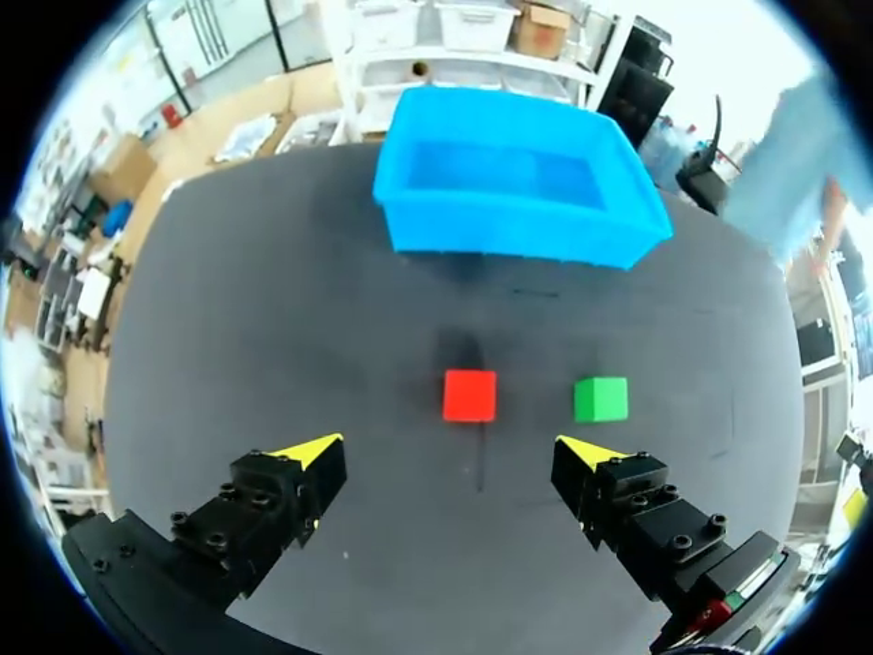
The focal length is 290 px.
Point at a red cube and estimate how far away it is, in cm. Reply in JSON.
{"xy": [468, 396], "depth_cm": 16.9}
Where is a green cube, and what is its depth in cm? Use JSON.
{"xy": [600, 399], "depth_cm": 17.3}
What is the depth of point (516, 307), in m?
0.218
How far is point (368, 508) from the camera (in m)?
0.171
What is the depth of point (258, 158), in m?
0.266
